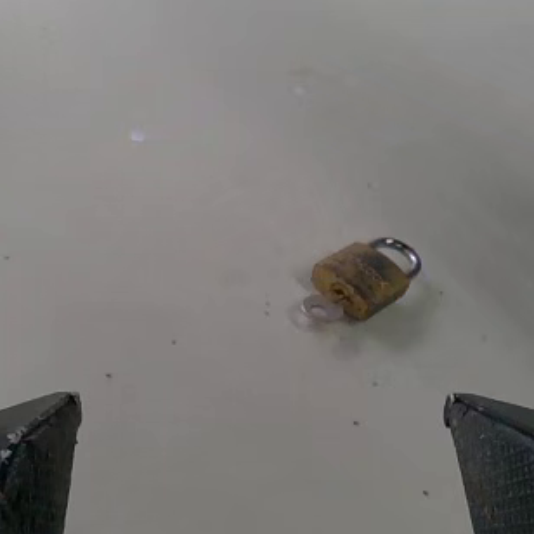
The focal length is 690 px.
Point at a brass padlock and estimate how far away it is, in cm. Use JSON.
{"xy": [358, 281], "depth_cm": 21.8}
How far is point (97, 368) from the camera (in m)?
0.18
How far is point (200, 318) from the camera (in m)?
0.21
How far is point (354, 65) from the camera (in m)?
0.33
